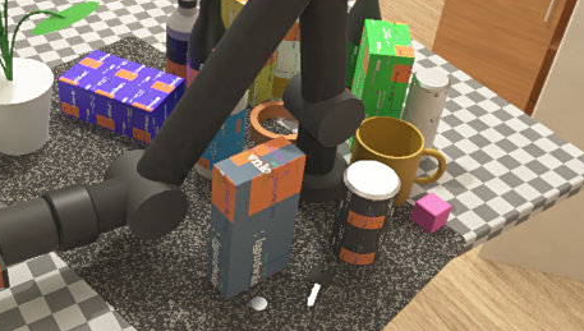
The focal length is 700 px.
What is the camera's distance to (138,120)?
991 mm

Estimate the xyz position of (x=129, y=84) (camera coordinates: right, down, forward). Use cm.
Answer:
(-23.8, -11.8, 101.3)

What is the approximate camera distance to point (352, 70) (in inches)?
43.04

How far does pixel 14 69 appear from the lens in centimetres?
94.5

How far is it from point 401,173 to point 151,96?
0.367 m

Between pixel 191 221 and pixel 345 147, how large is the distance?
278 mm

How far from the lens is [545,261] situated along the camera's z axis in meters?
1.950

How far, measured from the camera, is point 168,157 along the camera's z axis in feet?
2.551

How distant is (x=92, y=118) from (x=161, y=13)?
360 mm

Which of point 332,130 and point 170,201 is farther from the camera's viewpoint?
point 332,130

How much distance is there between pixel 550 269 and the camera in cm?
196.4

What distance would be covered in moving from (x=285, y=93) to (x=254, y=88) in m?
0.191

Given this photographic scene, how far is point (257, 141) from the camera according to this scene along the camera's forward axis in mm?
1037

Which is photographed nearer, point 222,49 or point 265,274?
point 222,49

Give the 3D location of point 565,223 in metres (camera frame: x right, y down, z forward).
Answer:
(0.693, 0.144, 1.856)

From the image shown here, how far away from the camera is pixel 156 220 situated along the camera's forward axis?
0.798 metres
